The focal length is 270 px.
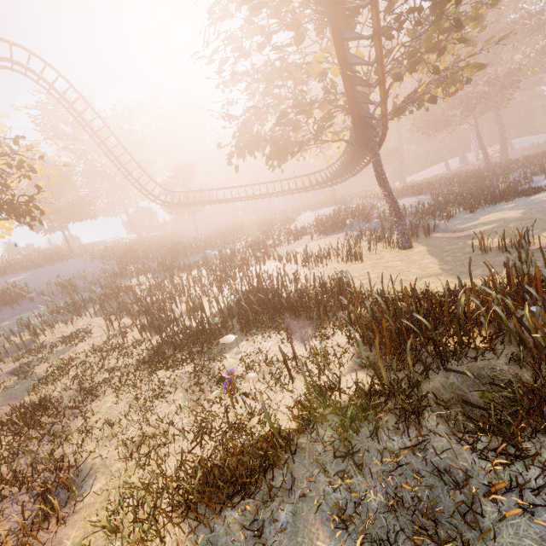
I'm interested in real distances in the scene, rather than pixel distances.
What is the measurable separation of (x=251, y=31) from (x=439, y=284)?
1306cm

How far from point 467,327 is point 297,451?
18.0ft

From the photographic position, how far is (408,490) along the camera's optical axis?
12.9 feet

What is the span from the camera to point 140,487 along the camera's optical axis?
4996 mm

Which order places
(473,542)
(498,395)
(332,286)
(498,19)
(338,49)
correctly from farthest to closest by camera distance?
1. (498,19)
2. (332,286)
3. (338,49)
4. (498,395)
5. (473,542)

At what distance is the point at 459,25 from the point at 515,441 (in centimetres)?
1371

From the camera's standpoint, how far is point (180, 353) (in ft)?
32.8

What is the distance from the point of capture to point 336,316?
10242 millimetres

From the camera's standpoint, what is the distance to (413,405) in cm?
454

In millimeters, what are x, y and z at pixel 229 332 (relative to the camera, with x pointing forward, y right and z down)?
(10742, -1695, 2333)

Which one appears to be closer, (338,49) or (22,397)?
(22,397)

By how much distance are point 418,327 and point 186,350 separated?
7702 millimetres

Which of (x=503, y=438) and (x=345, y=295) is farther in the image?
(x=345, y=295)

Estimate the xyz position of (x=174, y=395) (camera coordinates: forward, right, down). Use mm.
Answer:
(8133, -2935, 3647)

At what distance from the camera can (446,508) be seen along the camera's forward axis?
3.61 m

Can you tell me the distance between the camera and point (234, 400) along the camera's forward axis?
7.45 metres

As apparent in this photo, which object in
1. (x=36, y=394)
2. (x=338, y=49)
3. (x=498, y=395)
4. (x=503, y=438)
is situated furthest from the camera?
(x=338, y=49)

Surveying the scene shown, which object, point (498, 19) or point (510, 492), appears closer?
point (510, 492)

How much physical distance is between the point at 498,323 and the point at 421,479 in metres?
4.53

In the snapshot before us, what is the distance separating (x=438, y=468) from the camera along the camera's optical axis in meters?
3.72

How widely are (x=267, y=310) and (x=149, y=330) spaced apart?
509 centimetres

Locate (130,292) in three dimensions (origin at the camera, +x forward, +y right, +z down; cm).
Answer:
(1936, -1007, 136)

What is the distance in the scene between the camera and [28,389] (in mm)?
9242
